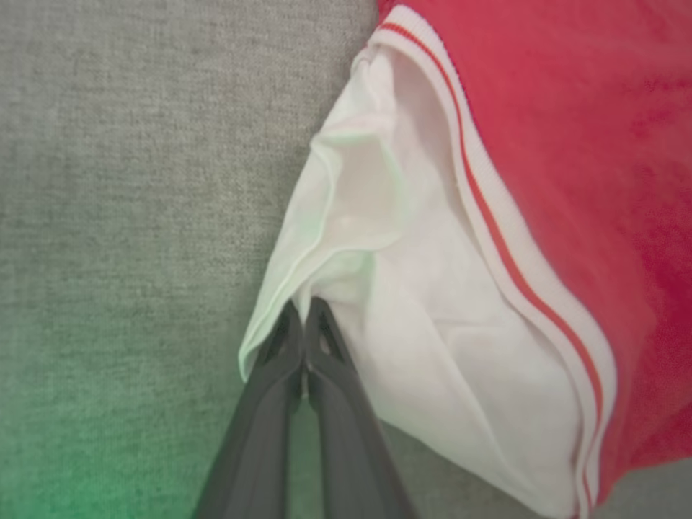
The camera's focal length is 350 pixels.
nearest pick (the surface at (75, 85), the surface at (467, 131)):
The surface at (75, 85)
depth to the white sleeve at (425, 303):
106 millimetres
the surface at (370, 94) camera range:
99 millimetres
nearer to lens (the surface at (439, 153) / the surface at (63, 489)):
The surface at (63, 489)
